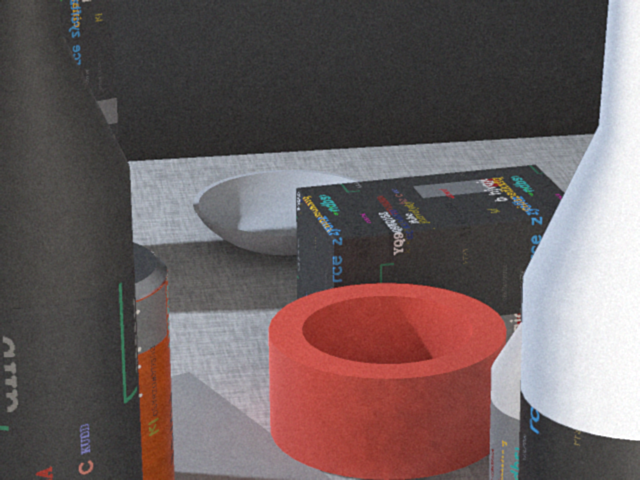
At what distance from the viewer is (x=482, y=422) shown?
3.381ft

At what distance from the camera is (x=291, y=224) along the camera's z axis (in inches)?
51.08

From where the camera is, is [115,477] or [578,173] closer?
[578,173]

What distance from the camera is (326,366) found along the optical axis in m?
1.01

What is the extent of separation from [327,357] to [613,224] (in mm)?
331

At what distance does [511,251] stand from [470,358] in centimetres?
11.4

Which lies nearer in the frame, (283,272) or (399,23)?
(283,272)

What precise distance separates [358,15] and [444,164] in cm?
12.1

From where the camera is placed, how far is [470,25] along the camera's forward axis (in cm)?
147.0

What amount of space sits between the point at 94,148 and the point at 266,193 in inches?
19.89

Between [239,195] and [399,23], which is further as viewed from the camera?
[399,23]

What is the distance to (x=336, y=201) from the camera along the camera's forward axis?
114.2 centimetres

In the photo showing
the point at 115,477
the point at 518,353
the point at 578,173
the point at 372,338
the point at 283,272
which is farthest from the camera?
the point at 283,272

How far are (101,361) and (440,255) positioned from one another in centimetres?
31.0

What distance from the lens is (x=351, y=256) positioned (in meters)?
1.10

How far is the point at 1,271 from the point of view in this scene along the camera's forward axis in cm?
81.1

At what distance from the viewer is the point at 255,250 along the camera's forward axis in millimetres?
1253

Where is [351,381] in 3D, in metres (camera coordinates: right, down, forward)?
(0.013, 0.060, 1.005)

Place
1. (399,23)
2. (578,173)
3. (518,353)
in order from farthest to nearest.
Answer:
(399,23)
(518,353)
(578,173)

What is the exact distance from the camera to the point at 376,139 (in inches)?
58.59

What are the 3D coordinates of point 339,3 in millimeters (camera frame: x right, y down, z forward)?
(12, -146, 1452)

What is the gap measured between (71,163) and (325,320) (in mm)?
290

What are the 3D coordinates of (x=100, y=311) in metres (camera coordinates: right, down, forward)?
(-0.077, 0.025, 0.829)
